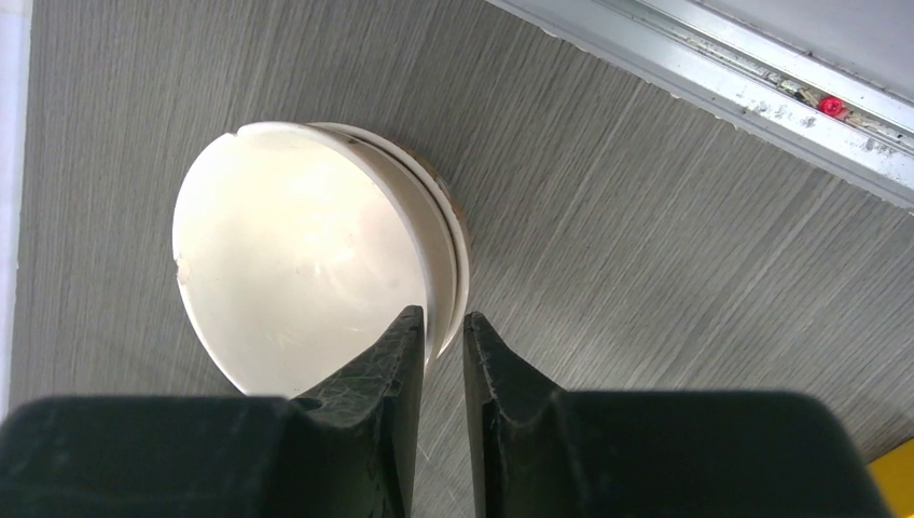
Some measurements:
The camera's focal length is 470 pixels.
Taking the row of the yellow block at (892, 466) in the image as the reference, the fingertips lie above it.
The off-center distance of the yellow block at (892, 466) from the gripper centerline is 20.6 centimetres right.
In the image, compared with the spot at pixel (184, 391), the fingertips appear higher.
